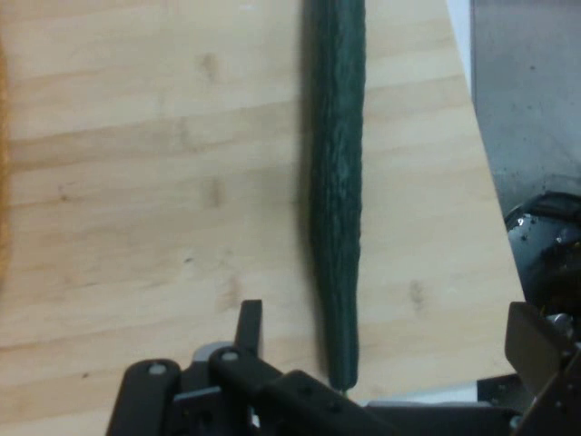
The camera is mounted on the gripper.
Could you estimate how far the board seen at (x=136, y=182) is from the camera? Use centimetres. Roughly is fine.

The board seen at (x=136, y=182) sits about 39 cm away.

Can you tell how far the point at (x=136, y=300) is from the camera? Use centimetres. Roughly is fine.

Depth: 37 cm.

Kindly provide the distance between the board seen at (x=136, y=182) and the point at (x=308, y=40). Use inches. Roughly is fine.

approx 7 in

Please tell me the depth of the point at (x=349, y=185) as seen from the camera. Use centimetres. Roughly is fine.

The point at (x=349, y=185) sits about 36 cm away.

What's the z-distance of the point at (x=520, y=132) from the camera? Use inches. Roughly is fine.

I'd say 42 in.

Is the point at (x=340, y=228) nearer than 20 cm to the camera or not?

no

